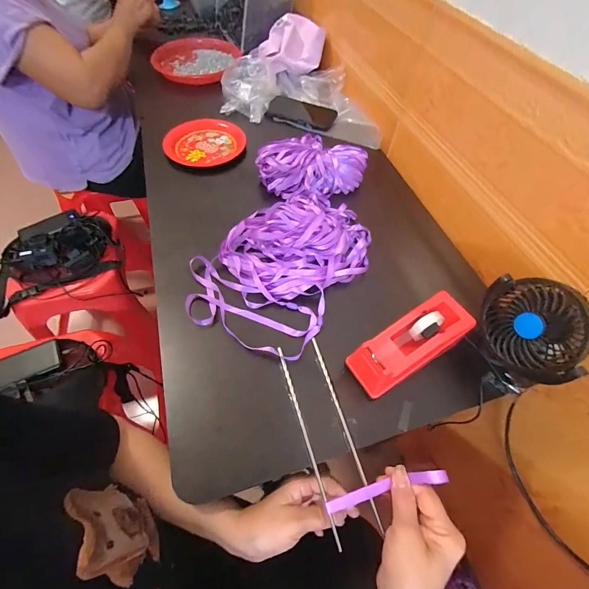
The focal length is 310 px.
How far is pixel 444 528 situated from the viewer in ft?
0.950

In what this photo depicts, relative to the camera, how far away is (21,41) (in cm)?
69.4

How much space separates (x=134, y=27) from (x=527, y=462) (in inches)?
55.58

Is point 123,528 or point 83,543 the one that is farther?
point 123,528

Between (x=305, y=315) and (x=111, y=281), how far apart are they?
0.644 meters

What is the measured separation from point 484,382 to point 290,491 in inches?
10.93

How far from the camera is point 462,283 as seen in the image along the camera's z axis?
580mm

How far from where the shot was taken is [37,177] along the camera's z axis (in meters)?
1.022

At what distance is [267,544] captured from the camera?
0.321m

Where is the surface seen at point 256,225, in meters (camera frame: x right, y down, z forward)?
(-0.065, -0.119, 0.538)

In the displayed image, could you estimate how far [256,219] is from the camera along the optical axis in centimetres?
54.6

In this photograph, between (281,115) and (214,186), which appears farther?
(281,115)

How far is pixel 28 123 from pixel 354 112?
857mm

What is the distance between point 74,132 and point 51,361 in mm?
637

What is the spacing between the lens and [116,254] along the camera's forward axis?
87.5cm

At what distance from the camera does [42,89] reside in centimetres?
79.5

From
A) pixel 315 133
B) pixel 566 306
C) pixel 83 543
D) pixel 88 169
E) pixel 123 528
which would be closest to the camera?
pixel 83 543

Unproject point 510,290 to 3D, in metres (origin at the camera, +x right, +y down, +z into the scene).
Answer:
(0.252, -0.004, 0.367)

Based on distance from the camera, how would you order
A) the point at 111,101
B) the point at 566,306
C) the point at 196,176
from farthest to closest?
1. the point at 111,101
2. the point at 196,176
3. the point at 566,306

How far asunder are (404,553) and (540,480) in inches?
15.61

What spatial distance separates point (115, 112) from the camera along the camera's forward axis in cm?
87.4

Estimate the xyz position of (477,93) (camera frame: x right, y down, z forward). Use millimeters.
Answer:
(264, -291, 455)
